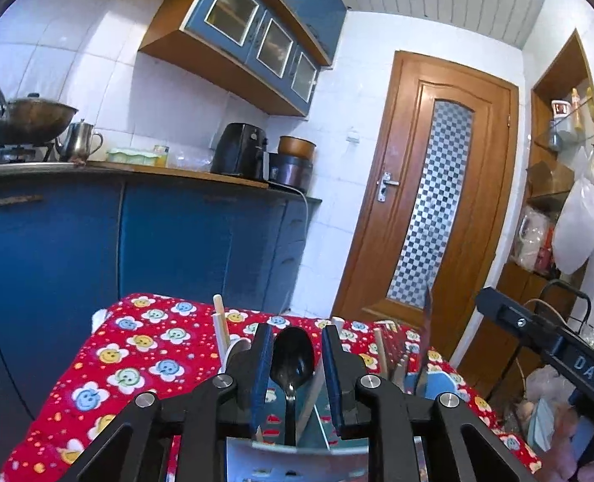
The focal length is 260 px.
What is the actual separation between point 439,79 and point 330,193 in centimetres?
106.7

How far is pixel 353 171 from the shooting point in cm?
151.5

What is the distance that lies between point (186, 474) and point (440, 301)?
160.4cm

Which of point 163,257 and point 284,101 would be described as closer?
point 163,257

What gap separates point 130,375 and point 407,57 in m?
1.953

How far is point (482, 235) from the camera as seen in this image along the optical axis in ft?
4.002

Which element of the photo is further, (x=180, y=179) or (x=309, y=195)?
(x=309, y=195)

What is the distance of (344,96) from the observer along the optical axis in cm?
148.8

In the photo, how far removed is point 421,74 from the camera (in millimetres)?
1260

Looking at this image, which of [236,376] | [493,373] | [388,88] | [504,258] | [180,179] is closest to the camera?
[236,376]

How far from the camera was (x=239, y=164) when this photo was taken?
115.1 cm

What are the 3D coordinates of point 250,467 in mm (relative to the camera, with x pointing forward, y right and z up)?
(96, -25, -117)

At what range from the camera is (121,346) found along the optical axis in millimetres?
243

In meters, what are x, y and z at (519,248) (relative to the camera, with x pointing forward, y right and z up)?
(0.946, 1.114, -0.006)

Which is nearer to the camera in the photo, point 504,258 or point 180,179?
point 180,179

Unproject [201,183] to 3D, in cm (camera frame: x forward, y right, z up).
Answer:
(73.0, -28.5, 17.6)

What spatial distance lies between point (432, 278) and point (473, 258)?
0.284m

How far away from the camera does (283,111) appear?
1.561m

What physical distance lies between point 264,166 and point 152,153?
521 millimetres

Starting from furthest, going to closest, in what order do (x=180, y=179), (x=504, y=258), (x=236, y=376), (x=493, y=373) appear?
(x=504, y=258), (x=493, y=373), (x=180, y=179), (x=236, y=376)

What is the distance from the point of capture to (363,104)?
144.6cm

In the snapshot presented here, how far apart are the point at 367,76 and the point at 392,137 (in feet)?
1.588

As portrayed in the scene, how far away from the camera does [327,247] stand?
63.67 inches
